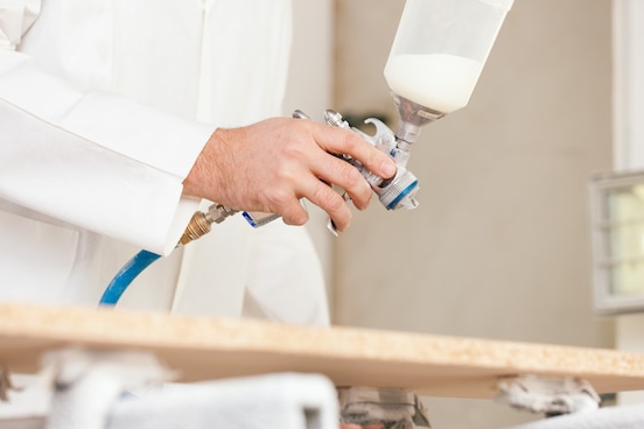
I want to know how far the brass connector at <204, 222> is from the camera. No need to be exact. about 1.4m
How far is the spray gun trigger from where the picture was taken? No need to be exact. about 1.4m
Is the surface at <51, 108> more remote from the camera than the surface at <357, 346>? yes
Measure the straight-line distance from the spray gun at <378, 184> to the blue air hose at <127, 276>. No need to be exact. about 0.2m
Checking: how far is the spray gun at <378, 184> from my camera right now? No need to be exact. about 1.4m
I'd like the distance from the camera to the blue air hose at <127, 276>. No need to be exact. about 1.4m
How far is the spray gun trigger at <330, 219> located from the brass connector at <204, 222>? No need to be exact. about 0.1m
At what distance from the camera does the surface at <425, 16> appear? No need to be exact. about 1.4m
